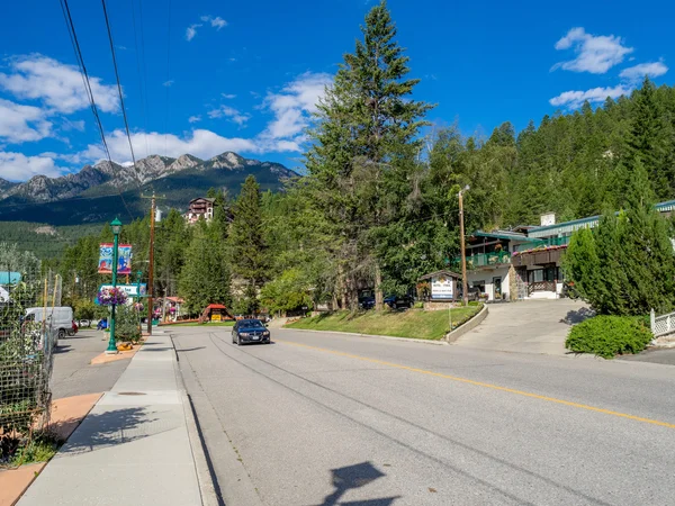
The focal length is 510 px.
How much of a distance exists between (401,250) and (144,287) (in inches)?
791

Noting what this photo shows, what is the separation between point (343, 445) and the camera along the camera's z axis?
6863 mm

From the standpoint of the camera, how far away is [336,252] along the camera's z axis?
133 ft

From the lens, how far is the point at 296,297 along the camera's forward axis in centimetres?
5925

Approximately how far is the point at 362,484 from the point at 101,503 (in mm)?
2534

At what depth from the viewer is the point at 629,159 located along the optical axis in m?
68.6

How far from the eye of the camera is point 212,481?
5.38 m

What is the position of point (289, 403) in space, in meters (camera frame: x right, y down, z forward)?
(-0.96, 3.03, 10.20)

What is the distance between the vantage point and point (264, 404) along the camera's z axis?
1023 cm

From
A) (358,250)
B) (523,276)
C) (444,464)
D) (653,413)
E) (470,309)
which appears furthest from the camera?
(523,276)

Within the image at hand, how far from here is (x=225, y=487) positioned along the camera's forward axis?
5590mm

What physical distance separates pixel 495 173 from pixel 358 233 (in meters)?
13.0

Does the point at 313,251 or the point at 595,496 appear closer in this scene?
the point at 595,496

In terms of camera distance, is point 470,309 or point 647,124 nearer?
point 470,309

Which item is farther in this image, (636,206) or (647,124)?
(647,124)

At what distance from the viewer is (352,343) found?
26.5 m

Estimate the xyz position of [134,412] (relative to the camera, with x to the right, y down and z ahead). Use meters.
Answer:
(-3.70, 2.90, 9.22)

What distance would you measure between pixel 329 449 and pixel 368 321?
3114 cm

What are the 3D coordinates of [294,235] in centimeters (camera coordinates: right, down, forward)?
(-420, -169, 4916)

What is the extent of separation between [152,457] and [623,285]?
58.6 feet

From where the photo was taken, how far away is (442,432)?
7.29 meters

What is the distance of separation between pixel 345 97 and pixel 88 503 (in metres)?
37.9

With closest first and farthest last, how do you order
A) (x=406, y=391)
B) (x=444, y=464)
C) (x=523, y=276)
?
(x=444, y=464) < (x=406, y=391) < (x=523, y=276)
